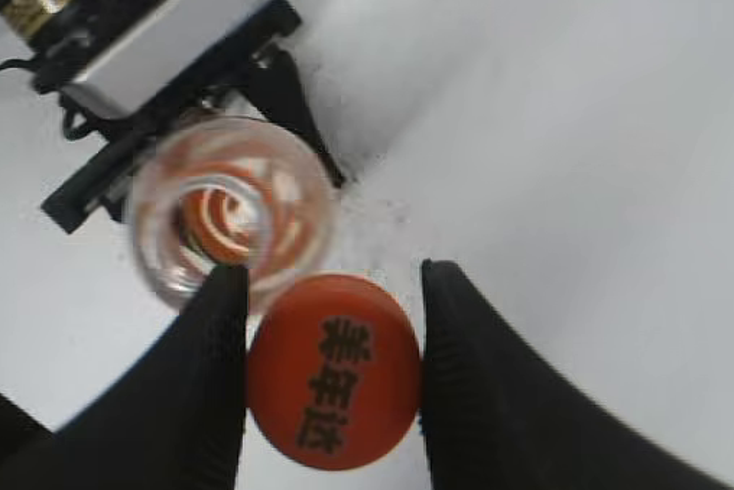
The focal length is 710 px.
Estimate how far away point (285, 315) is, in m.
0.108
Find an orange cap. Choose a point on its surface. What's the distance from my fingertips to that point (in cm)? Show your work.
Where the fingertips would meet: at (337, 321), depth ~ 12.1 cm
Orange cap: at (333, 357), depth ~ 10.6 cm
Ahead = object depth - fingertip depth = 10.6 - 12.1 = -1.5 cm
Right of the fingertips ~ -0.1 cm
Down from the fingertips ~ 0.2 cm
Straight-line distance = sqrt(ahead**2 + right**2 + down**2) = sqrt((-1.5)**2 + (-0.1)**2 + 0.2**2) = 1.5 cm
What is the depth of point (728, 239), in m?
0.387
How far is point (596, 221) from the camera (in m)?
0.387
